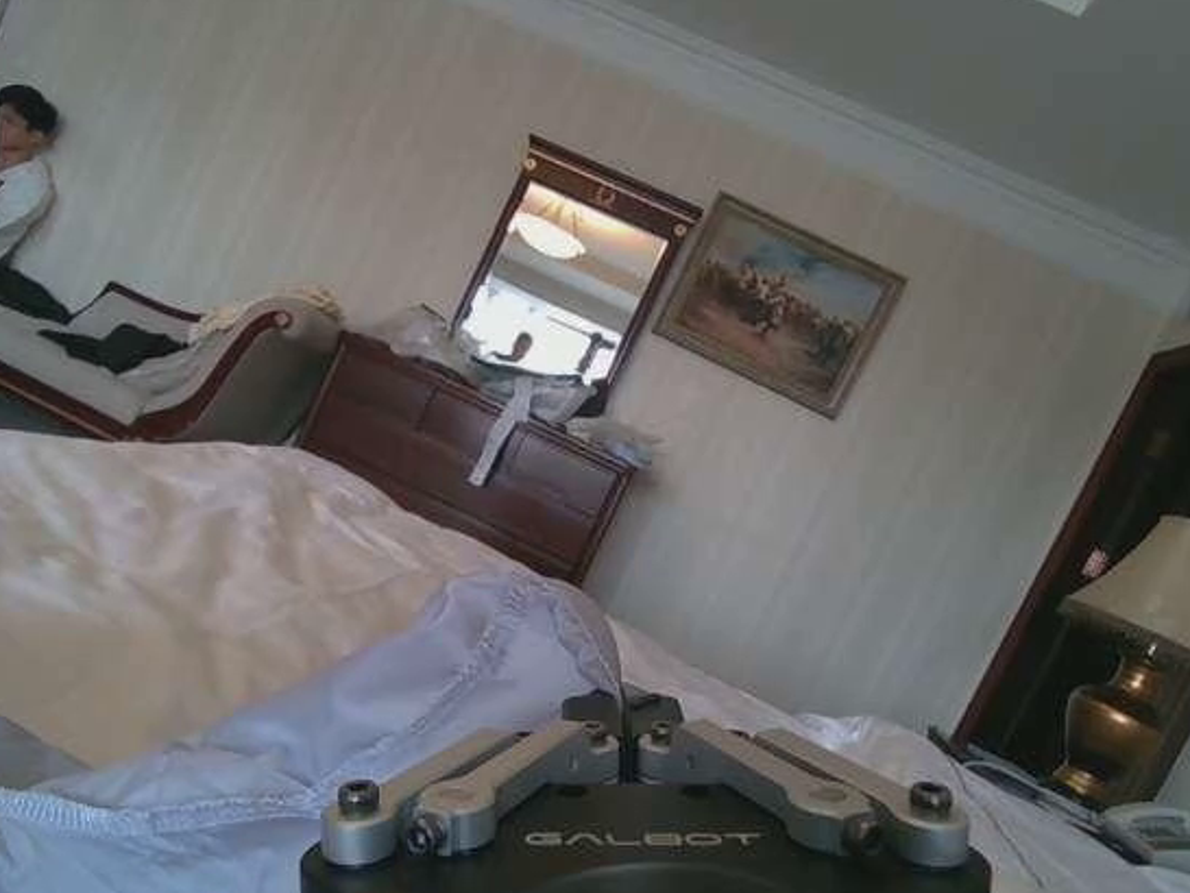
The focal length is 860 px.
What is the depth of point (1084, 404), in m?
3.314
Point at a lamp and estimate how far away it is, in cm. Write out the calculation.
Location: (1180, 600)
Endpoints: (1151, 752), (1171, 516)
Span in pixels = √((1171 − 1151)² + (752 − 516)²) = 237 px
Actual span ≈ 57.4 cm
Depth = focal length × actual span ÷ span in pixels = 860 × 57.4 ÷ 237 = 208.3 cm
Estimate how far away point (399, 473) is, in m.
3.095
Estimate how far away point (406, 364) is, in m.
3.077
